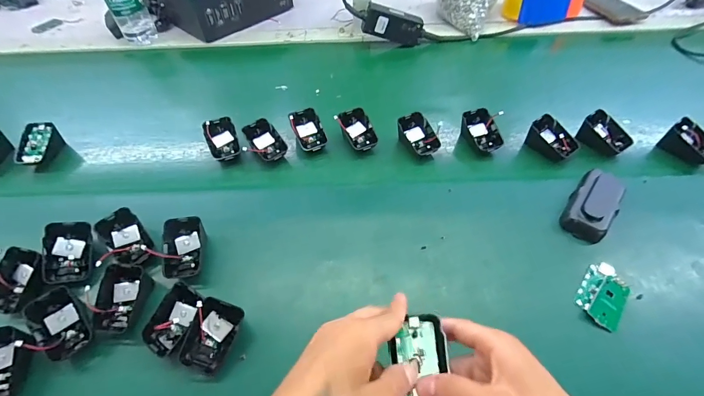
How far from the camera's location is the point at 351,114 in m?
0.551

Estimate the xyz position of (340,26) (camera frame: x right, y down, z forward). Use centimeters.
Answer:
(-2.4, -37.6, 77.8)

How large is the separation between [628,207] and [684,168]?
17.4 cm

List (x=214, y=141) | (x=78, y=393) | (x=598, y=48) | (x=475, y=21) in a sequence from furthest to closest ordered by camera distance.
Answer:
(x=598, y=48)
(x=475, y=21)
(x=214, y=141)
(x=78, y=393)

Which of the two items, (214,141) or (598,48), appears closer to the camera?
(214,141)

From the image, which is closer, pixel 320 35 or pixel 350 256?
pixel 350 256

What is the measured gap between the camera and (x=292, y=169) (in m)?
0.530

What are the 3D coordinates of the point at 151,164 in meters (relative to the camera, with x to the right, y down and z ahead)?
(-0.306, -0.051, 0.541)

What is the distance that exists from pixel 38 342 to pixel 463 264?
45.4 cm

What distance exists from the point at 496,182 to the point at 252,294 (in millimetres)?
360

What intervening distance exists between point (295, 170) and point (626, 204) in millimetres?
441

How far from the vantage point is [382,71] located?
29.17 inches

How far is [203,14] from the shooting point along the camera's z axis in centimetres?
71.4

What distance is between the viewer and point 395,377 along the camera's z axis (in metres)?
0.246

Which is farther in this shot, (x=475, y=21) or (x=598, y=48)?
(x=598, y=48)

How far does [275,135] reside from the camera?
0.538m

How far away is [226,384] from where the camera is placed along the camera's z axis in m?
0.355

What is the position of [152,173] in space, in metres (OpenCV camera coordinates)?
(-0.296, -0.037, 0.527)

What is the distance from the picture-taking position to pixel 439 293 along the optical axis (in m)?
0.406

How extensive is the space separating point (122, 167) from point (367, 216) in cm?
38.4

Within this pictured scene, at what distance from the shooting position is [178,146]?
1.858ft

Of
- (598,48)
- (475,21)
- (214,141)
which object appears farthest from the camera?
(598,48)

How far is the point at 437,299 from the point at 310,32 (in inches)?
24.82
